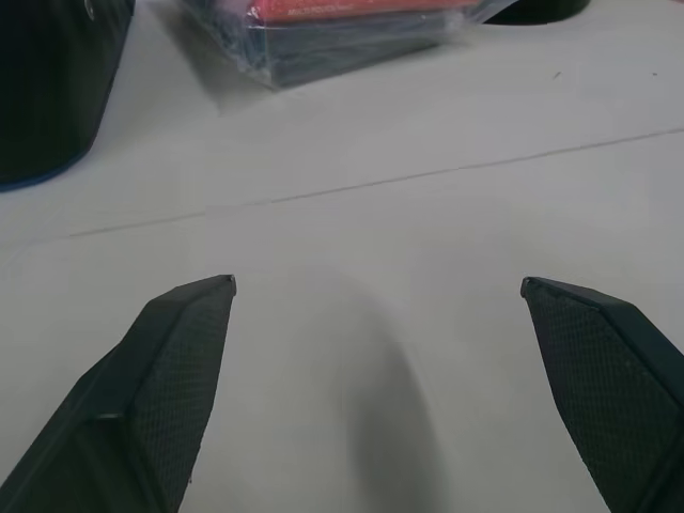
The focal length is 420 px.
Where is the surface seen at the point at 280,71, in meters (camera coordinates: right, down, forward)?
(-0.039, -0.117, 0.265)

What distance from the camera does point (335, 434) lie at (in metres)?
0.128

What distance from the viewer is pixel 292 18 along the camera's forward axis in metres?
0.242

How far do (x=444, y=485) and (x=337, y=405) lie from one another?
39 mm

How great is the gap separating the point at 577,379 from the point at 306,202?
15.1 centimetres

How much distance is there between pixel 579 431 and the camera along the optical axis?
7.7cm

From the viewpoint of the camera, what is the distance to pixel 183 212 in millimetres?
200

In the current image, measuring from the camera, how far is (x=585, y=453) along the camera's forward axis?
0.076m

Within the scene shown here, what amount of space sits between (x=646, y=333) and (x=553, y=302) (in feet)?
0.071

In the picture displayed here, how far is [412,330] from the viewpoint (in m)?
0.154

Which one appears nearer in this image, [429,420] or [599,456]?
[599,456]

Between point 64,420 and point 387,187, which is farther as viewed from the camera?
point 387,187

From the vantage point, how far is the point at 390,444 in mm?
126

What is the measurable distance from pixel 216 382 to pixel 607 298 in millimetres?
78

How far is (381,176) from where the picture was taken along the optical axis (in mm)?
222

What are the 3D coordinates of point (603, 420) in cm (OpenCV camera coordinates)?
(4.4, 2.8, 7.1)

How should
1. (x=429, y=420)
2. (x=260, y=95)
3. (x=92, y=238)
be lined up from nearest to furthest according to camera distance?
(x=429, y=420) → (x=92, y=238) → (x=260, y=95)

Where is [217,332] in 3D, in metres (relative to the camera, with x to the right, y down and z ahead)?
(-0.026, 0.016, 0.089)

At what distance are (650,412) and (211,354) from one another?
0.075 m

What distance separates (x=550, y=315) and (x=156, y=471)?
7.9 centimetres

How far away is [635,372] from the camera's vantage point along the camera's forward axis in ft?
0.210

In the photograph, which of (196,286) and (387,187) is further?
(387,187)

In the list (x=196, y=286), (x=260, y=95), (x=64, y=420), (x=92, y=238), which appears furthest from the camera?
(x=260, y=95)
